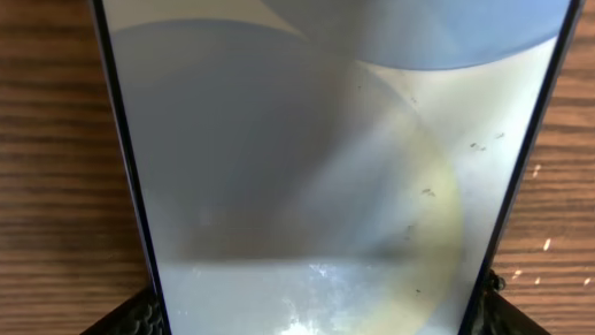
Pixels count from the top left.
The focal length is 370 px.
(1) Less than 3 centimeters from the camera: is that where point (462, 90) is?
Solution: nope
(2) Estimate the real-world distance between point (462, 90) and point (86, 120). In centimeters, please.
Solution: around 7.1 centimeters
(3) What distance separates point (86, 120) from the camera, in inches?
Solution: around 2.9 inches
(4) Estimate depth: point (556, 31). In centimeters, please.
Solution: around 6.3 centimeters
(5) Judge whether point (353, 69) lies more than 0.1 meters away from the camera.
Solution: nope
